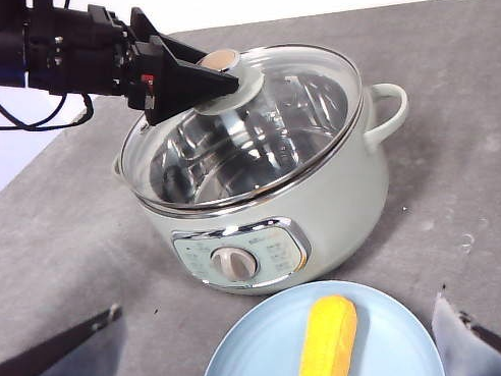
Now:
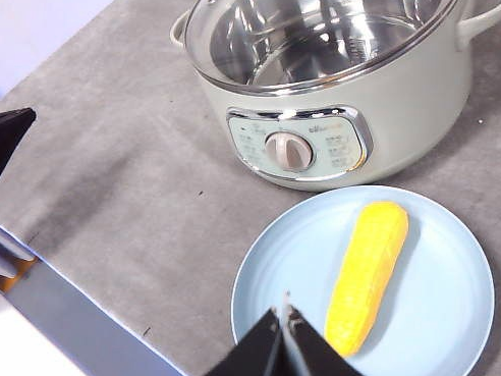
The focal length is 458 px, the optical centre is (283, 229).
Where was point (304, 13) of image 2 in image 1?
[232, 134]
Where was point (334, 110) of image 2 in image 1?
[269, 222]
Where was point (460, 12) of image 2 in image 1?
[364, 125]
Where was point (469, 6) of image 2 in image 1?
[372, 118]
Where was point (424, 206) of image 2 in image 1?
[367, 295]
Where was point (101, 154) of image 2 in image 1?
[52, 286]
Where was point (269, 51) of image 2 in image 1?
[205, 172]
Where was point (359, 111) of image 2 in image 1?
[292, 219]
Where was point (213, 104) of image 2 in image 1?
[158, 228]
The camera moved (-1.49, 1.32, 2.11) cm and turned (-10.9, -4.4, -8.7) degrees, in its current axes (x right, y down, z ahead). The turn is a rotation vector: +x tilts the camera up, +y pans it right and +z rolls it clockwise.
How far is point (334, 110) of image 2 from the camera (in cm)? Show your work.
Same point in image 1: (269, 222)
Lens distortion: small
Without the rotation = (269, 222) rotated by (10.9, 4.4, 8.7) degrees = (312, 134)
Disparity in y = 134 - 110 = 24 px
Pixels from centre = 134 - 229 = -95 px
Depth = (focal length * move down - pixels from centre * move ahead) / disparity = (458 * 1.32 - (-95) * 2.11) / 24 = (604.56 - (-200.45)) / 24 = 805.01 / 24 = 33.5 cm
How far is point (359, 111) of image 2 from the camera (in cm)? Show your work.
Same point in image 1: (292, 219)
Lens distortion: small
Without the rotation = (292, 219) rotated by (10.9, 4.4, 8.7) degrees = (336, 135)
Disparity in y = 135 - 111 = 24 px
Pixels from centre = 135 - 229 = -94 px
Depth = (focal length * move down - pixels from centre * move ahead) / disparity = (458 * 1.32 - (-94) * 2.11) / 24 = (604.56 - (-198.34)) / 24 = 802.9 / 24 = 33.5 cm
